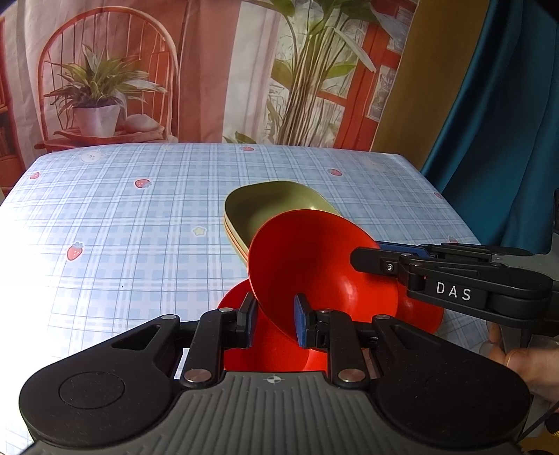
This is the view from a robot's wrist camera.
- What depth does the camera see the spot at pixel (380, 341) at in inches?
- about 3.1 in
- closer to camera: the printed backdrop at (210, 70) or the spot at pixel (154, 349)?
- the spot at pixel (154, 349)
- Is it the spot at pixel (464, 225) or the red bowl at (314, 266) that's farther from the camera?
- the spot at pixel (464, 225)
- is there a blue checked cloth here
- yes
